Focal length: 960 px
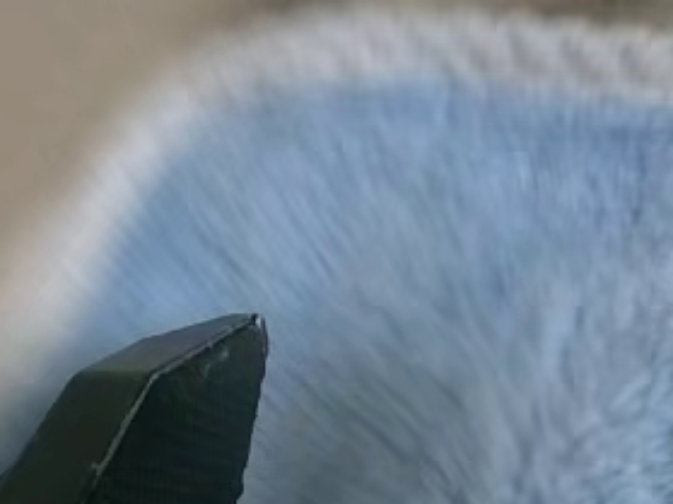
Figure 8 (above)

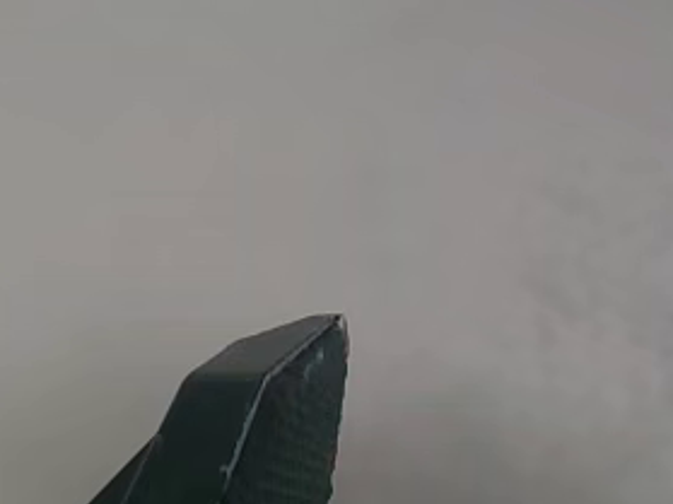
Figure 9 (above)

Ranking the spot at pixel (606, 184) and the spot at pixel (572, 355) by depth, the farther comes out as the spot at pixel (606, 184).
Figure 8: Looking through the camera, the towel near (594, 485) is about 3.3in away.
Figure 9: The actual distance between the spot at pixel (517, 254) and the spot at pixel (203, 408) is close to 6.2in.
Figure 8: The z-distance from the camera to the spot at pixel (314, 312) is 4.3in.
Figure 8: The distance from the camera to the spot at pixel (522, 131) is 4.1in.
